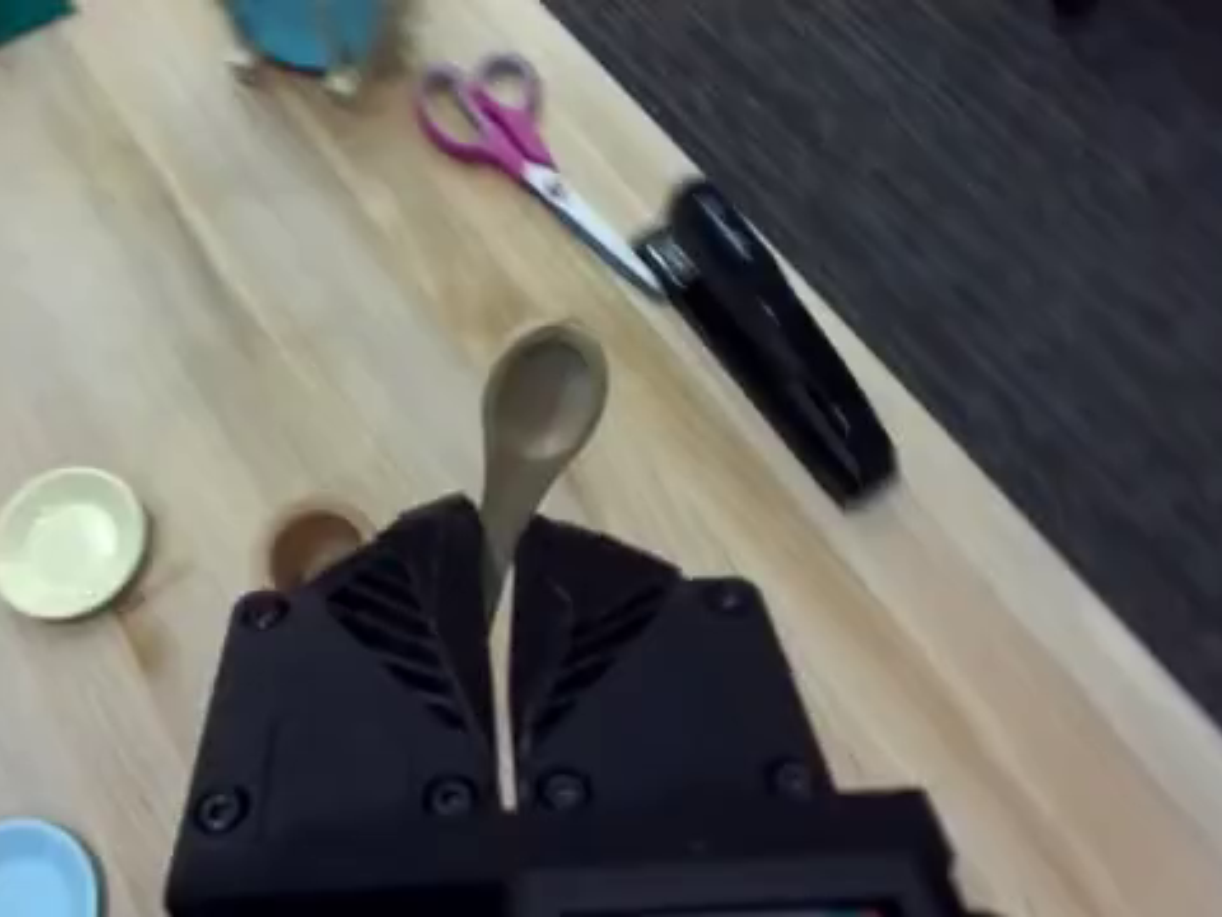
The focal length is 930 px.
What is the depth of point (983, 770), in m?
0.419
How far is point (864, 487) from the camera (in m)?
0.454
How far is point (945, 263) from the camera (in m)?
1.480
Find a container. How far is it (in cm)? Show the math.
Position in the image: (311, 541)
Endpoints: (260, 570), (352, 510)
Size in the image = √((352 - 260)² + (570 - 510)²) = 110 px
Physical size ≈ 4.9 cm
Depth = focal length · physical size / size in the image = 930 · 4.9 / 110 = 41.4 cm
